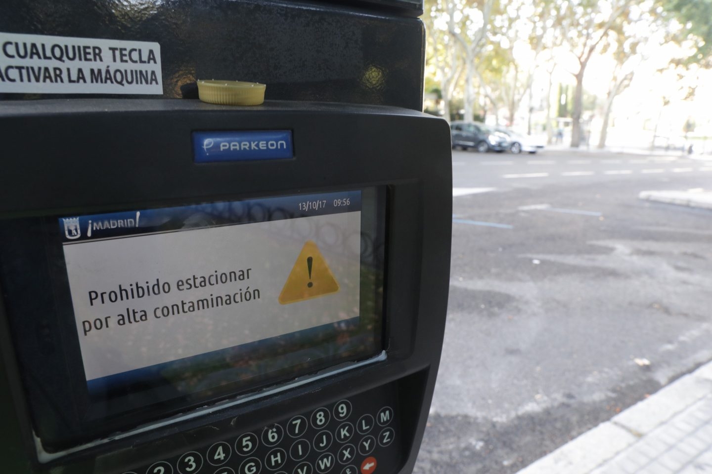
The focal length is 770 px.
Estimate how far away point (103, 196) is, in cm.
39.6
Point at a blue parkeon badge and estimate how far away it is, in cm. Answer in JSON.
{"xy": [242, 145], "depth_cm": 42.4}
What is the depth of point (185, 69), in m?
0.45
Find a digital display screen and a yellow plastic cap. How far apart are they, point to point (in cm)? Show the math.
Digital display screen: pixel (223, 293), depth ≈ 46.4 cm
Yellow plastic cap: pixel (231, 92), depth ≈ 42.6 cm
Offset across the image ≈ 11.4 cm
Depth offset = 46.4 − 42.6 = 3.8 cm
Distance = √(offset across the image² + depth offset²) = √(11.4² + 3.8²) = 12.0 cm
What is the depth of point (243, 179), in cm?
42.7
